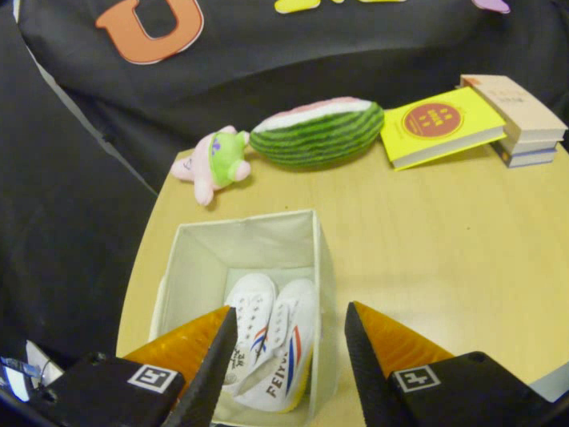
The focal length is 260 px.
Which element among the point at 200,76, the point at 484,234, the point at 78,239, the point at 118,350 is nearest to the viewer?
the point at 484,234

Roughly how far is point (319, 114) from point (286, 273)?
1.133 feet

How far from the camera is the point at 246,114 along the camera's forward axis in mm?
708

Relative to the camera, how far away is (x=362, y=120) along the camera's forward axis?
470mm

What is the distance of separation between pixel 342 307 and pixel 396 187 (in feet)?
0.952

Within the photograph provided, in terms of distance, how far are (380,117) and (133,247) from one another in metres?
1.023

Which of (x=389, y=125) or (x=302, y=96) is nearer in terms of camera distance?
(x=389, y=125)

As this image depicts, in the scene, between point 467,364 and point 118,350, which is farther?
point 118,350

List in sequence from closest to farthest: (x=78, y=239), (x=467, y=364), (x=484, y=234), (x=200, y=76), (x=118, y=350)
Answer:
(x=467, y=364)
(x=484, y=234)
(x=118, y=350)
(x=200, y=76)
(x=78, y=239)

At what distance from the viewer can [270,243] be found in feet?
1.177

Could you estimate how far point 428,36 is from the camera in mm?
441

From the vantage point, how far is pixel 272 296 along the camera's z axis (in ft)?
1.218

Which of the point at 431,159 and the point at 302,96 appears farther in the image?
the point at 302,96

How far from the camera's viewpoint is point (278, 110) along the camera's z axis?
2.283 feet

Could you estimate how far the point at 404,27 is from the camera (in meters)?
0.436

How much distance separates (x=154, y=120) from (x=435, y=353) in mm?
900

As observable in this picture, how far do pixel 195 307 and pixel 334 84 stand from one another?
2.235 feet

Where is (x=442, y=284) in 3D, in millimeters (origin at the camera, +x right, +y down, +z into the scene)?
(246, 130, 333)

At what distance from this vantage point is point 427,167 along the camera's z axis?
49.0cm

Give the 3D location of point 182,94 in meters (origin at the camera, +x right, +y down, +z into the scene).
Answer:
(-0.305, -0.399, 0.639)

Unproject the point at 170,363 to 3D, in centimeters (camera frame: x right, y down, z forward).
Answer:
(-5.0, 7.4, 8.4)

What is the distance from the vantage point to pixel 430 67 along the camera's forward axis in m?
0.527

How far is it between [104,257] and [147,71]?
77.0 cm
